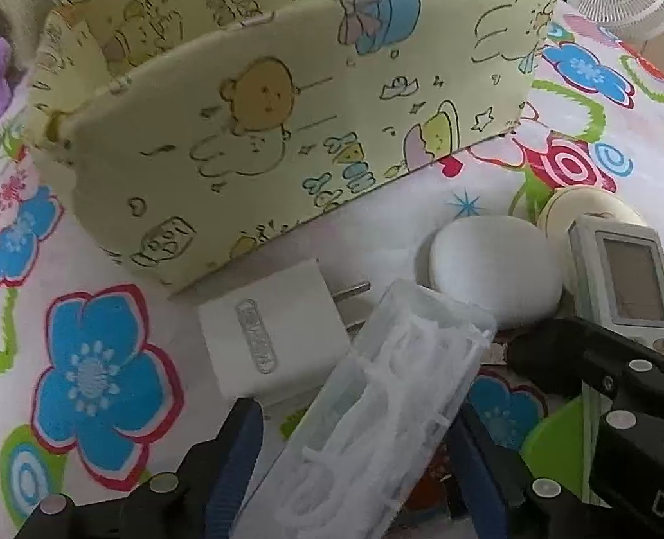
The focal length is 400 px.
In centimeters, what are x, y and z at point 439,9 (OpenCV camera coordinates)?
(3.2, -8.1, 9.9)

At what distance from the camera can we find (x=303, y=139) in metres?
0.121

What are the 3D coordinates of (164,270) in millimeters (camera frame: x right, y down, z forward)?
(-62, -1, 137)

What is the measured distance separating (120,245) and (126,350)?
60 millimetres

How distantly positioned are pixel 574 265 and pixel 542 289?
1.8 centimetres

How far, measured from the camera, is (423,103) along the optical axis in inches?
5.39

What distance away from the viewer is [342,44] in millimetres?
95

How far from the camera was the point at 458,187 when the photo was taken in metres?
0.178

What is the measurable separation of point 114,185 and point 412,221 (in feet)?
0.397

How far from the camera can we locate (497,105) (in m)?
0.162

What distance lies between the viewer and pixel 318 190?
150 mm

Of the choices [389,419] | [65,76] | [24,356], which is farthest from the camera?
[24,356]

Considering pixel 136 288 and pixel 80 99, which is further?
pixel 136 288

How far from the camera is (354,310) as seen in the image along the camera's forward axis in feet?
0.502

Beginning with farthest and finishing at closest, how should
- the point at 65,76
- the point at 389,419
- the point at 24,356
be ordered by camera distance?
the point at 24,356, the point at 65,76, the point at 389,419

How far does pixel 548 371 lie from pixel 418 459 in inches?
3.24

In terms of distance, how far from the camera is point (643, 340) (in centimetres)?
10.8

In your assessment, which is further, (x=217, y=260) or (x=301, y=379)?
(x=217, y=260)

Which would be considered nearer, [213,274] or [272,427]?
[272,427]

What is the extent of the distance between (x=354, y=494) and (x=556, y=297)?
0.109 m

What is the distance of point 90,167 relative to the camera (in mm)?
82

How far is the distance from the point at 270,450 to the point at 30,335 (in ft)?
0.462

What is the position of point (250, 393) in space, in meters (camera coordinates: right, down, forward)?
(-0.026, 0.039, 0.118)
